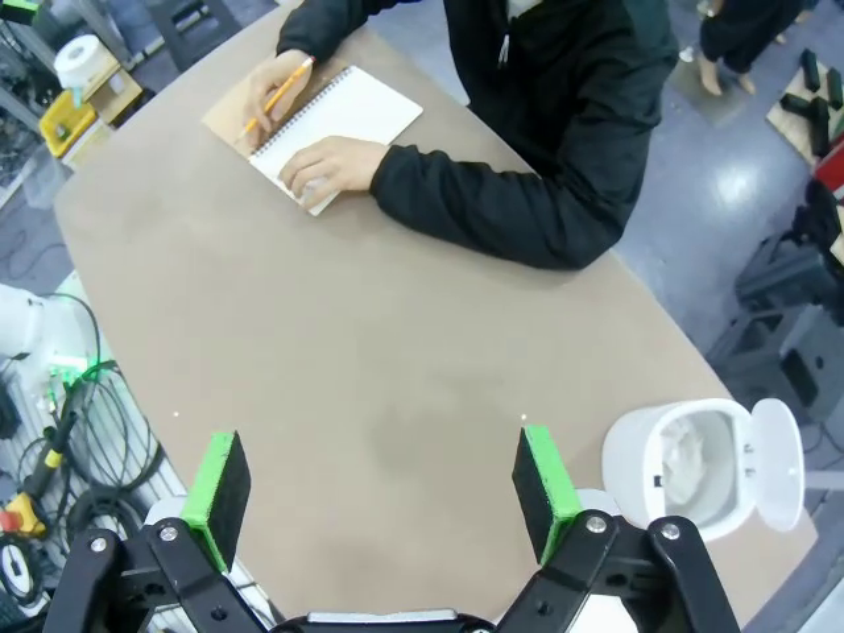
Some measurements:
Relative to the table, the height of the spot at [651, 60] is 7 inches.
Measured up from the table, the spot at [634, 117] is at 5 inches.
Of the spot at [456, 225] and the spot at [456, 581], the spot at [456, 581] is lower.
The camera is 21 inches above the table.
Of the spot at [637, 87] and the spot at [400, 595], the spot at [637, 87] is higher.
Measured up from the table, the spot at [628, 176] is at 4 inches.
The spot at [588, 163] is 4 inches above the table.
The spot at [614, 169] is 4 inches above the table.
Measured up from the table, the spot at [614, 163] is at 4 inches.
